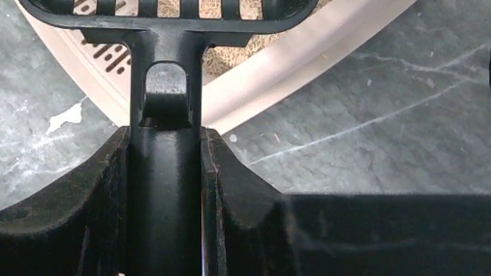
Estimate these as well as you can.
Find: distance between gripper tips and the black slotted scoop seen at x=168, y=42. No need to be exact.
Answer:
4 centimeters
